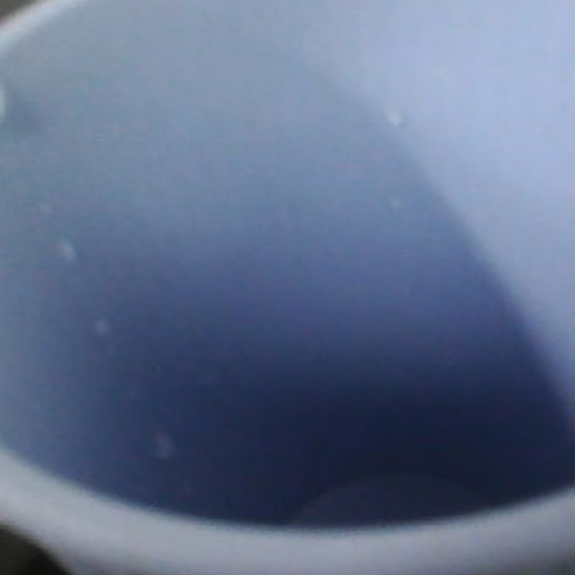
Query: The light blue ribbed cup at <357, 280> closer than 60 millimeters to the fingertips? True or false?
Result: true
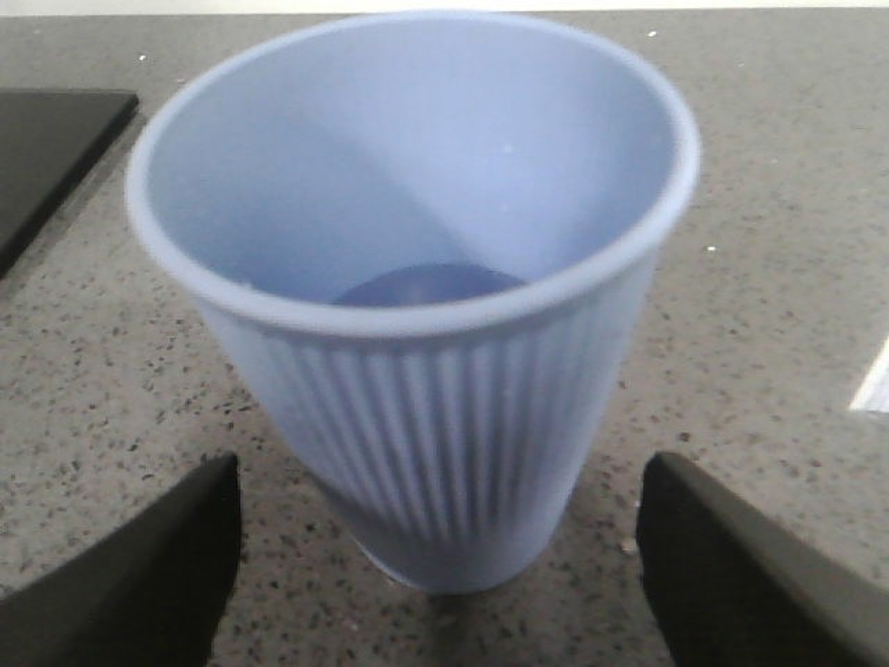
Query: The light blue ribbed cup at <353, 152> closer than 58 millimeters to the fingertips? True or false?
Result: false
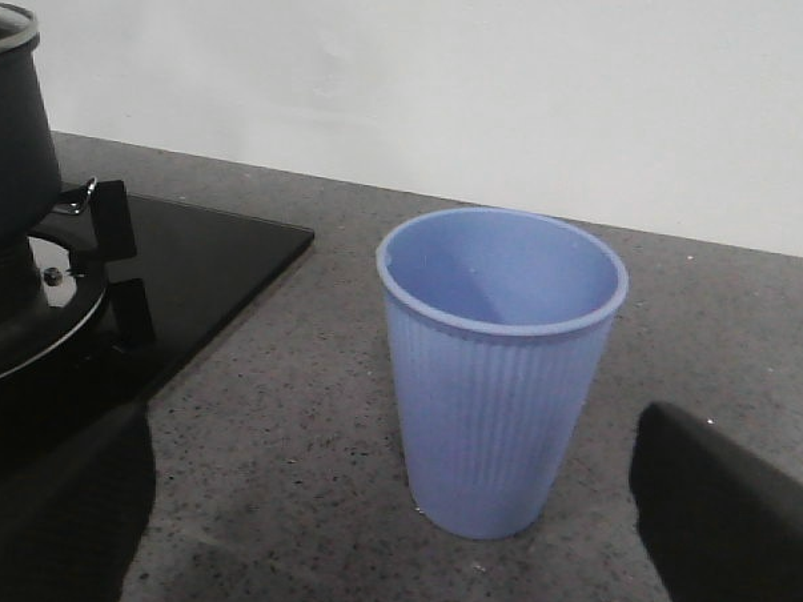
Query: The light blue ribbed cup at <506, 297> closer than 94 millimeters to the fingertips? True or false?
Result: false
